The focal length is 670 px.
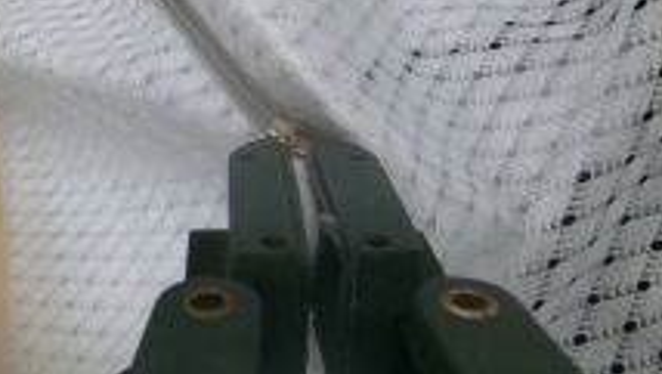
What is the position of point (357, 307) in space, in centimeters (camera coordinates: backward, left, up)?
(-8.0, -0.3, -1.4)

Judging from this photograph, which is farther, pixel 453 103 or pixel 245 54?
pixel 453 103

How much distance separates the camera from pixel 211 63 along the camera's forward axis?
145 millimetres

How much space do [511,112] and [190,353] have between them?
121 millimetres

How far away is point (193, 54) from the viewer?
6.08 inches

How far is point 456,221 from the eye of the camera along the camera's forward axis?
143 millimetres

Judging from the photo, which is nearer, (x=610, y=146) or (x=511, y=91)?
(x=610, y=146)

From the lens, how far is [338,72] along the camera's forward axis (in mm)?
136

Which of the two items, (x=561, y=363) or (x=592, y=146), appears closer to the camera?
(x=561, y=363)

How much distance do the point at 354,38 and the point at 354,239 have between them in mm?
80

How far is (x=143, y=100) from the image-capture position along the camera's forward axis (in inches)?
6.21

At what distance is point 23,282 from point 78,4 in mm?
76

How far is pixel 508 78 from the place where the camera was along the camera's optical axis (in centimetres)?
16.9

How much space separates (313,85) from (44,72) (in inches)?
3.29

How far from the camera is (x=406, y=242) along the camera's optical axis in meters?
0.08

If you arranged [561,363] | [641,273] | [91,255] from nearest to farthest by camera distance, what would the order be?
[561,363] → [641,273] → [91,255]

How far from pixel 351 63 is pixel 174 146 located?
5.0 centimetres

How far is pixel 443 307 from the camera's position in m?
0.07

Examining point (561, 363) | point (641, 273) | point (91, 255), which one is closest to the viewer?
point (561, 363)

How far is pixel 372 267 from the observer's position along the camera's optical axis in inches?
3.10

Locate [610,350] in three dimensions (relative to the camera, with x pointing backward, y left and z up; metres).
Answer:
(-0.127, -0.048, -0.028)

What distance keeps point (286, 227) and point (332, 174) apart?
0.02 m

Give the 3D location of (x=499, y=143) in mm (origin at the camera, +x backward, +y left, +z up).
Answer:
(-159, -38, 10)
